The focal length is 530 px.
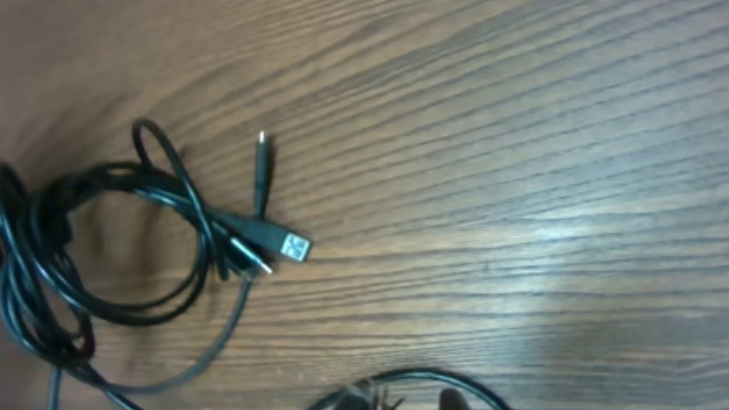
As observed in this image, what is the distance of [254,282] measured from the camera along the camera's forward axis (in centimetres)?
30.6

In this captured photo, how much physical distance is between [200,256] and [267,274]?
0.041 m

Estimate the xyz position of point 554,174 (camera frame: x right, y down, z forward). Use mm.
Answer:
(90, -14, 245)

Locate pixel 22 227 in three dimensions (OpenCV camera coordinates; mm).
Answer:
(-179, 12, 297)

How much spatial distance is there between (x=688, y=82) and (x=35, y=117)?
1.343ft

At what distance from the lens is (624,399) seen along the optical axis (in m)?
0.222

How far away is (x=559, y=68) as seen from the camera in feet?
0.815

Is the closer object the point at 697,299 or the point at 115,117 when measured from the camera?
the point at 697,299

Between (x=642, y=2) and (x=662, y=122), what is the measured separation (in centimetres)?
5.7

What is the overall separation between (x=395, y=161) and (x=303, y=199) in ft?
0.187

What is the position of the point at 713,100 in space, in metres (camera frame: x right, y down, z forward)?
(0.154, -0.046, 0.220)

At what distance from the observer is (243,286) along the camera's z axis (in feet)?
1.012

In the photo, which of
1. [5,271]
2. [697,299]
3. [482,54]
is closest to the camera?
[697,299]

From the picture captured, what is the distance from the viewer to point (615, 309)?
0.747 ft

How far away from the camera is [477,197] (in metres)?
0.259

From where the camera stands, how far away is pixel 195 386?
1.036 feet

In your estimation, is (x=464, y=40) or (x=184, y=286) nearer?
(x=464, y=40)

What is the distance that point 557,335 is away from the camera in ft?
0.776

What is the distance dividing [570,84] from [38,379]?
377 millimetres

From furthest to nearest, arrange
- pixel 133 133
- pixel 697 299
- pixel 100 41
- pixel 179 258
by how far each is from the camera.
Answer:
pixel 100 41 → pixel 133 133 → pixel 179 258 → pixel 697 299

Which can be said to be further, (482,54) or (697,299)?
(482,54)

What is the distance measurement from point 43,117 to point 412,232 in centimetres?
28.3

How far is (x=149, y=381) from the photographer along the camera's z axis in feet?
1.082
